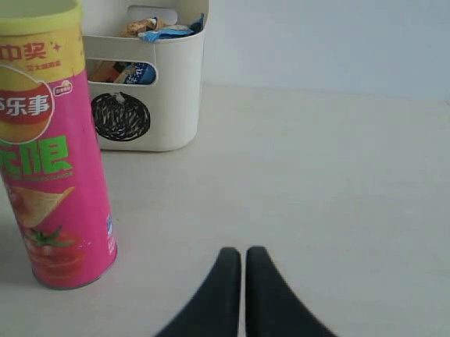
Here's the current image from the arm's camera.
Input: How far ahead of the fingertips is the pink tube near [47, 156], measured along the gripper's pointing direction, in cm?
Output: About 13 cm.
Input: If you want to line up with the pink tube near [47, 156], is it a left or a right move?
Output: Left.
